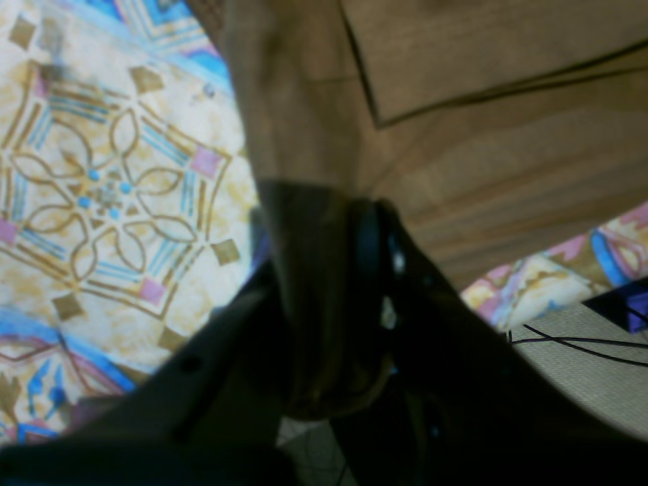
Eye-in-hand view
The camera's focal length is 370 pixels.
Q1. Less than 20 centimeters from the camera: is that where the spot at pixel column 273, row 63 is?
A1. Yes.

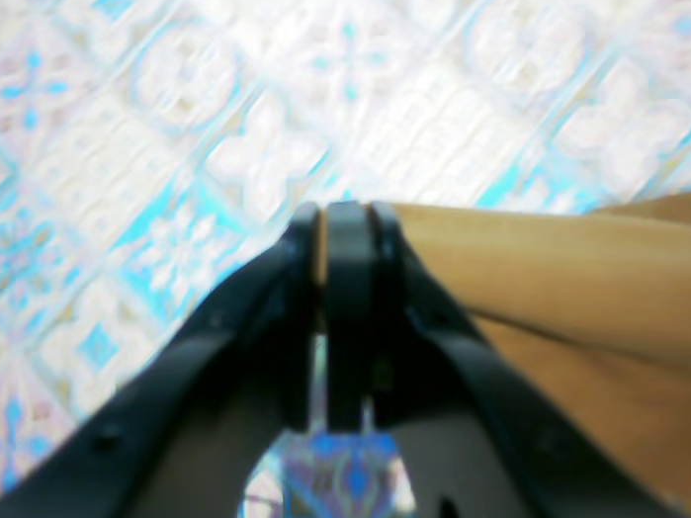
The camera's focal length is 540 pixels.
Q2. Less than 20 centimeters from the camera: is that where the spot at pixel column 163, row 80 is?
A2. No.

